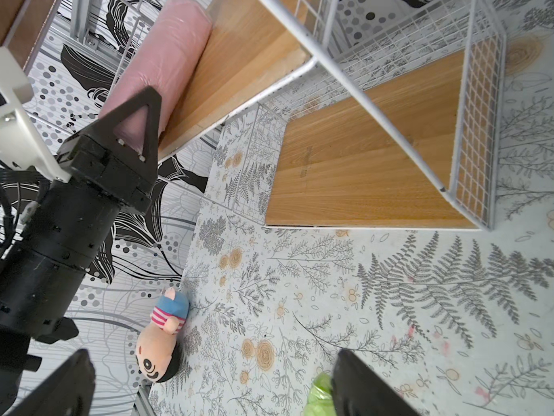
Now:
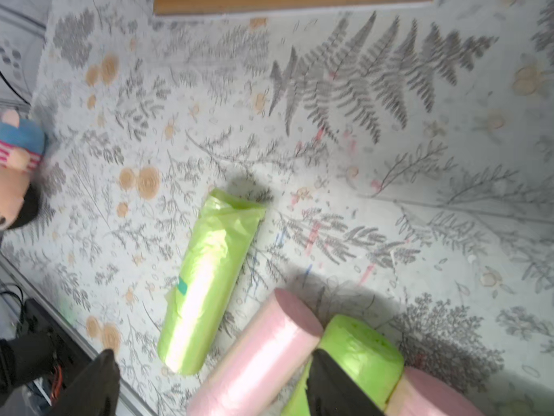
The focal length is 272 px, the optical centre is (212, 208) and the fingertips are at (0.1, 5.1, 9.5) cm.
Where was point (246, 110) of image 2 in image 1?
[341, 301]
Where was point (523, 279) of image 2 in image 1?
out of view
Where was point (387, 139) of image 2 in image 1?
[480, 346]
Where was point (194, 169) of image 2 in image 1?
[302, 349]
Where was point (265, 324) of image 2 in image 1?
out of view
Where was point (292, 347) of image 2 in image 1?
out of view
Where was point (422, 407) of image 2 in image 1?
out of view
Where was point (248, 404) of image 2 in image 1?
out of view
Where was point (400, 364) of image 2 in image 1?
out of view
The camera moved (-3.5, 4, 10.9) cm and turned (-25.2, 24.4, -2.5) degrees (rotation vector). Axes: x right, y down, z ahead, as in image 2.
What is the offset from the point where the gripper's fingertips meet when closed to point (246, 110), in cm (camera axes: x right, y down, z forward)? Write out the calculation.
Match in image 1: (341, 301)
Lens distortion: small, but non-square pixels can throw off triangulation
Depth ≈ 27.8 cm
Right of the camera ≈ 3.4 cm
Down from the camera ≈ -9.4 cm
From the fingertips = (right, down, depth) - fingertips = (3.4, -9.4, 27.8) - (0.1, 5.1, 9.5) = (3.3, -14.5, 18.3) cm
Is that point where the fingertips would close? no
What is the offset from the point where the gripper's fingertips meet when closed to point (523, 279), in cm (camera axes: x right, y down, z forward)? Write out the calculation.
Match in image 1: out of view, so can't triangulate
Depth ≈ 17.0 cm
Right of the camera ≈ 19.5 cm
Down from the camera ≈ 4.1 cm
From the fingertips = (right, down, depth) - fingertips = (19.5, 4.1, 17.0) - (0.1, 5.1, 9.5) = (19.4, -1.0, 7.5) cm
Is that point where the fingertips would close? no
